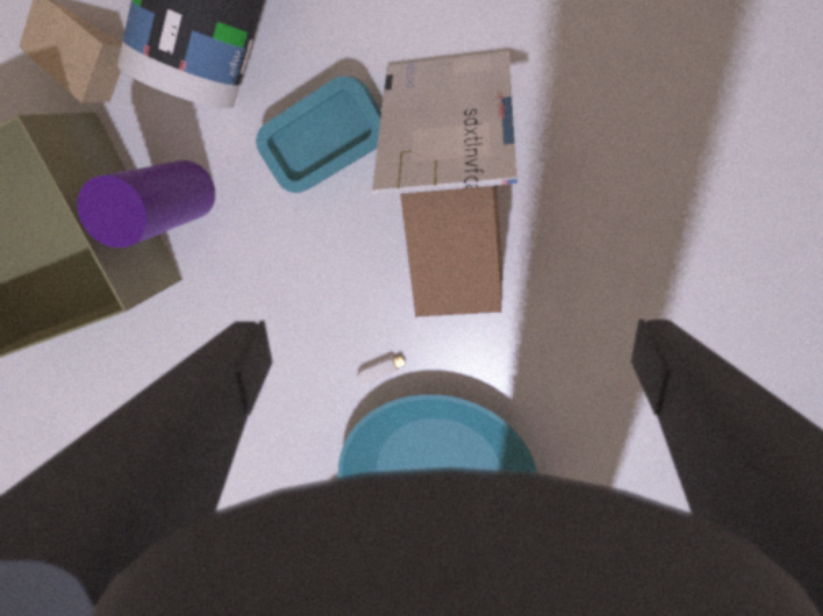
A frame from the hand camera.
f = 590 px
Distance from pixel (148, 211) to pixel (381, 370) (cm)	19.8
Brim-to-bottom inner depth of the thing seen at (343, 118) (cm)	0.8
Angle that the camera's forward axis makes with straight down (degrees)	22
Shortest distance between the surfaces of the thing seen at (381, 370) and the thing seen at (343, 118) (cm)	14.0
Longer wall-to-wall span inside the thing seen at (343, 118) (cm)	6.9
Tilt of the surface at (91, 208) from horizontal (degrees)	0
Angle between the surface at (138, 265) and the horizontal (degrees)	90
